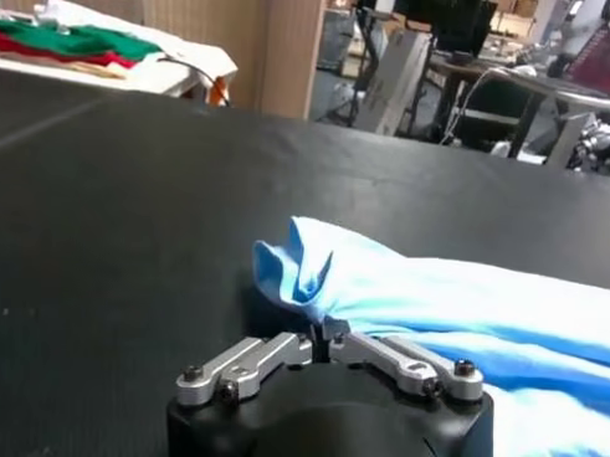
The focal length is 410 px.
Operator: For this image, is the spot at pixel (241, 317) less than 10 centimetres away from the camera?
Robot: no
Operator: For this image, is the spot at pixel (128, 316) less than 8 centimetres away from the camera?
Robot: no
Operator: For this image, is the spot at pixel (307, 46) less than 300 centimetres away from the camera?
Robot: yes
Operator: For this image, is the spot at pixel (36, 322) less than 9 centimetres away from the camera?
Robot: no
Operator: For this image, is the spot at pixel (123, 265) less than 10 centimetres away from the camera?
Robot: no
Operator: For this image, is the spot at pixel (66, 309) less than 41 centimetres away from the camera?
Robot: yes
